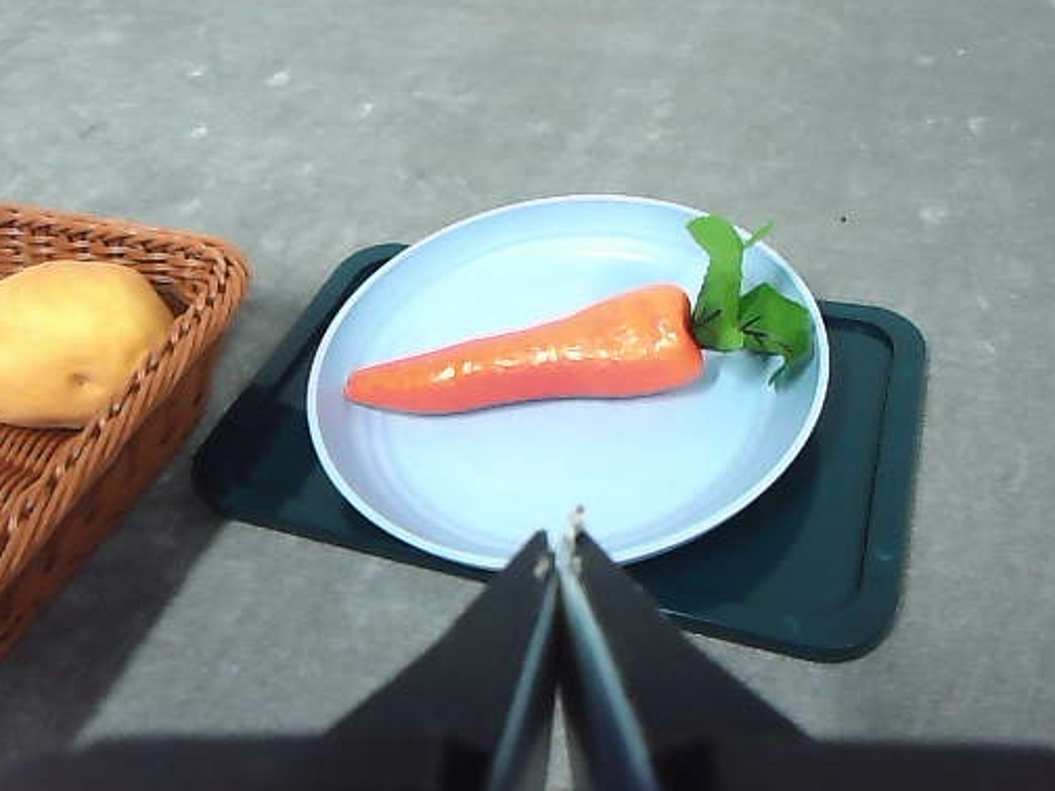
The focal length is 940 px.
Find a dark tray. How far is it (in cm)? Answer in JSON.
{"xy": [859, 566], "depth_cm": 31.7}
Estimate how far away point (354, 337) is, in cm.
39.3
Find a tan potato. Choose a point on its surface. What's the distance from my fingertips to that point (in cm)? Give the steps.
Where the fingertips would meet: pixel (566, 600), depth ~ 12.3 cm
Tan potato: pixel (51, 344), depth ~ 34.9 cm
Ahead = object depth - fingertip depth = 34.9 - 12.3 = 22.6 cm
Right of the fingertips ~ -18.8 cm
Down from the fingertips ~ -4.1 cm
Distance = sqrt(ahead**2 + right**2 + down**2) = sqrt(22.6**2 + (-18.8)**2 + (-4.1)**2) = 29.7 cm
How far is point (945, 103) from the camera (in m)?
0.520
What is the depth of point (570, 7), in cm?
66.2
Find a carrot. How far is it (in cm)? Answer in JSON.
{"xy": [536, 352], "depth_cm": 35.8}
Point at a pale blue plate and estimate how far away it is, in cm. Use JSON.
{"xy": [503, 482], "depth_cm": 35.4}
